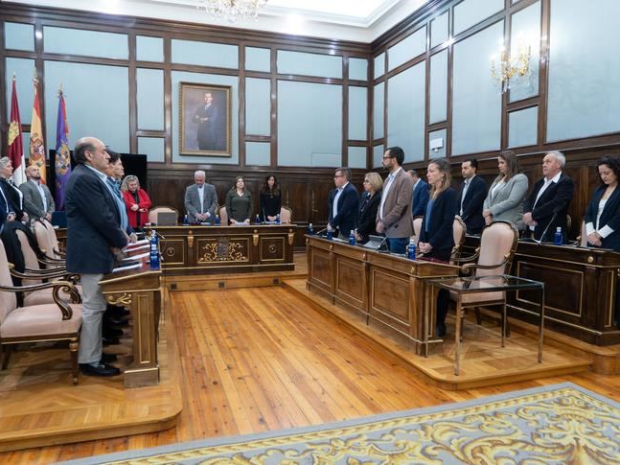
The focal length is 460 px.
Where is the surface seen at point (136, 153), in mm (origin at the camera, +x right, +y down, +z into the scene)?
(-3039, -1377, 8053)

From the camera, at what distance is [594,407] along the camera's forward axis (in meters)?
2.68

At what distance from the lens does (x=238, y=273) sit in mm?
6497

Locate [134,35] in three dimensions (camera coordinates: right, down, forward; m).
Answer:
(-3.03, -3.39, 7.93)

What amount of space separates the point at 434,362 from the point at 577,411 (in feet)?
2.94

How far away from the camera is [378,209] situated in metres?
4.24

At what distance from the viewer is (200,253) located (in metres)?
6.35

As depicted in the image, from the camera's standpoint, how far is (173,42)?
8.16 metres

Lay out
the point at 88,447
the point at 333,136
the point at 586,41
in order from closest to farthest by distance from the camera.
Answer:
the point at 88,447
the point at 586,41
the point at 333,136

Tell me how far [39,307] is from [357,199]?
10.8ft

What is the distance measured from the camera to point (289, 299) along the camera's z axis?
18.2 ft

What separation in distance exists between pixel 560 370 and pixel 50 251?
4.17m

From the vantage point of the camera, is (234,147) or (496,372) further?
(234,147)

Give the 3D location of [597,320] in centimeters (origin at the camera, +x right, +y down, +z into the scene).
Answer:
(215, 66, 345)

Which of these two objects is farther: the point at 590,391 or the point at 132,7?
the point at 132,7

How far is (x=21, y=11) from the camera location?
736 cm

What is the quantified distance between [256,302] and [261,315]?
62 centimetres

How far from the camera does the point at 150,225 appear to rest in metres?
6.34

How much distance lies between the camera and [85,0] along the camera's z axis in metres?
7.59

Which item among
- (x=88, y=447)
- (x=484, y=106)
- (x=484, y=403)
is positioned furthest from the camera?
(x=484, y=106)

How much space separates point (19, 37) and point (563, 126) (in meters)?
8.09

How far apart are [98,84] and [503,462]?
8099 millimetres

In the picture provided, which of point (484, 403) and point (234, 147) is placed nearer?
point (484, 403)
